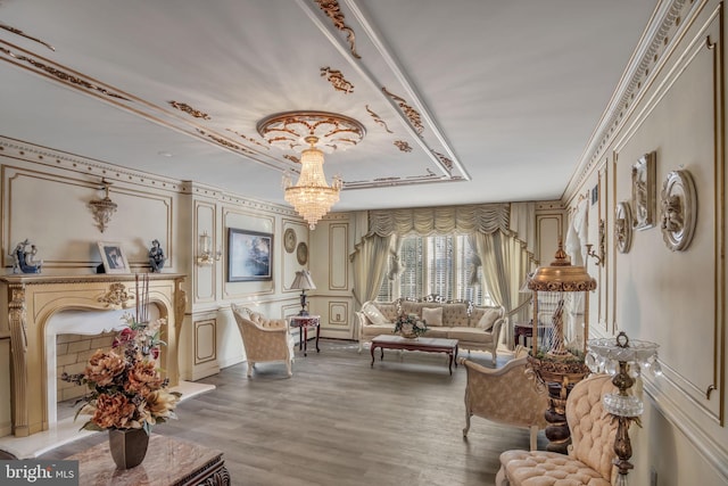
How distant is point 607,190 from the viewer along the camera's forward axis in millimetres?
3109

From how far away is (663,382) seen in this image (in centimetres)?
186

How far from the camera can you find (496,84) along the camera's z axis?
7.72ft

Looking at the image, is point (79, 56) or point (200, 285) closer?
point (79, 56)

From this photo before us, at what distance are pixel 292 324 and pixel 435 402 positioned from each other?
3.55 m

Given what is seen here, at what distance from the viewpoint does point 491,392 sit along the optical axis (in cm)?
342

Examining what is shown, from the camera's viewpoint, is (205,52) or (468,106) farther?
(468,106)

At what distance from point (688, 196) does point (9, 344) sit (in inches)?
200

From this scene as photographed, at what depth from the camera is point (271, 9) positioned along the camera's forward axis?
1.66 meters

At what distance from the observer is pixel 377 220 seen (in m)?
8.07

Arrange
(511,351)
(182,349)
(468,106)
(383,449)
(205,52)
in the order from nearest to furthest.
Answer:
(205,52)
(468,106)
(383,449)
(182,349)
(511,351)

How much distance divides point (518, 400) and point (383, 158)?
264 centimetres

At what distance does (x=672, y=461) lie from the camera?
1717 mm

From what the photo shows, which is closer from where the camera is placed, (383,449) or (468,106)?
(468,106)

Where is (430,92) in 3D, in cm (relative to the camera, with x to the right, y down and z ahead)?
(42, -96, 248)

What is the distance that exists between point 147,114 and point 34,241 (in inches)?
81.0

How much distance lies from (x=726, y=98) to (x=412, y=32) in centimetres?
122

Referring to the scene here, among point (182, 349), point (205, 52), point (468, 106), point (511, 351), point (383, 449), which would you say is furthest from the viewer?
point (511, 351)

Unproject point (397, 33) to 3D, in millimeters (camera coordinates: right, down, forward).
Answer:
(158, -987, 1832)

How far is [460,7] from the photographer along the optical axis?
1.63 m

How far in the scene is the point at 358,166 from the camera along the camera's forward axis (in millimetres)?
4520

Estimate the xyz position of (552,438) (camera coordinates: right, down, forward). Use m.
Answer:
(1.46, 1.52, 3.02)

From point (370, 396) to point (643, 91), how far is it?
4000 millimetres
